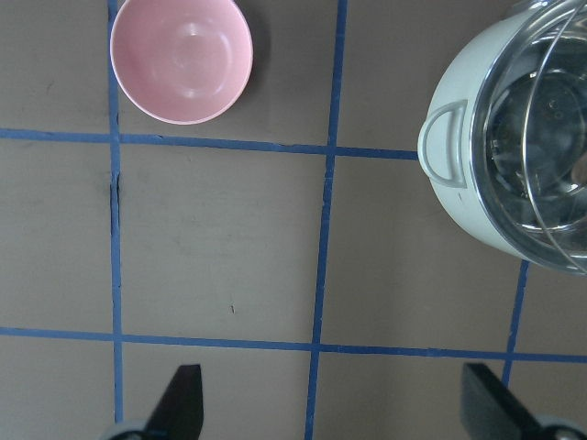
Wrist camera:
Can you tell me how I should move the hand, sideways, vertically and forward or back, to get to the pink bowl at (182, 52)?
=> In the end effector's own frame, reaching the pink bowl takes a move of 132 mm to the left, 204 mm up and 308 mm forward.
